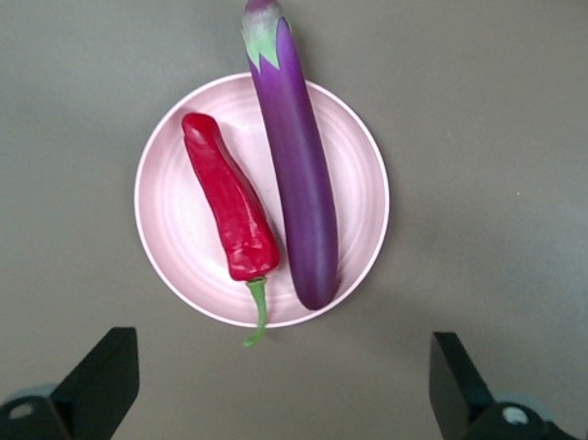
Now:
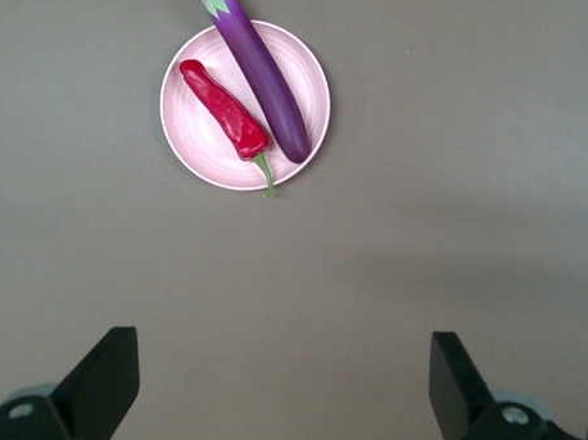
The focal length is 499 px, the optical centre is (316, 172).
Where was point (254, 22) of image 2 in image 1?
[310, 86]
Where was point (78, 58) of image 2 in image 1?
[56, 57]
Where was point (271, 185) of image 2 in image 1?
[262, 327]
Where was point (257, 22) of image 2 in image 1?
[314, 87]
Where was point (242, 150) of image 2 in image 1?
[235, 268]
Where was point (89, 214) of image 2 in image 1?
[3, 275]
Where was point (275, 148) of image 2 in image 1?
[285, 271]
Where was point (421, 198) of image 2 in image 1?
hidden
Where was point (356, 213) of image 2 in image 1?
[371, 394]
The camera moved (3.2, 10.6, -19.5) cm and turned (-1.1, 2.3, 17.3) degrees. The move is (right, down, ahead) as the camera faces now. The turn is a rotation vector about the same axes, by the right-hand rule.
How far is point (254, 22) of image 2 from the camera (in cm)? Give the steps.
Same point in image 1: (310, 86)
Lens distortion: small
Without the rotation = (310, 86) rotated by (1.1, -2.3, -17.3) degrees = (263, 85)
Parallax in y = 85 - 22 = 63 px
Pixels from centre = 85 - 172 = -87 px
Depth = (focal length · move down - pixels from centre · move ahead) / parallax = (499 · 10.6 - (-87) · (-19.5)) / 63 = (5289.4 - 1696.5) / 63 = 3592.9 / 63 = 57.0 cm
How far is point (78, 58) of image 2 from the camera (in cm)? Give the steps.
Same point in image 1: (56, 57)
Lens distortion: small
Without the rotation = (56, 57) rotated by (1.1, -2.3, -17.3) degrees = (5, 132)
Parallax in y = 132 - 58 = 74 px
Pixels from centre = 132 - 172 = -40 px
Depth = (focal length · move down - pixels from centre · move ahead) / parallax = (499 · 10.6 - (-40) · (-19.5)) / 74 = (5289.4 - 780) / 74 = 4509.4 / 74 = 60.9 cm
